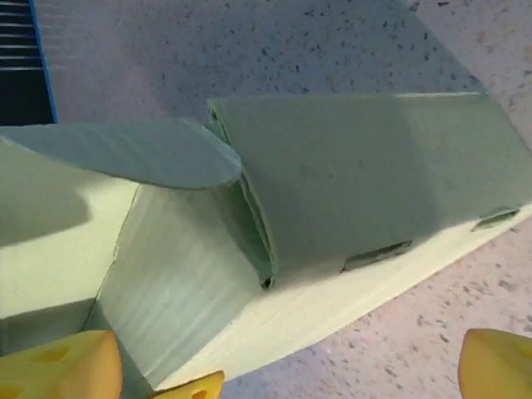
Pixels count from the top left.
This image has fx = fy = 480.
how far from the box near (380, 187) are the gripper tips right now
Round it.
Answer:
4 cm
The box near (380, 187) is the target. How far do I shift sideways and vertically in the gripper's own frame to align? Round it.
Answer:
right 2 cm; up 2 cm
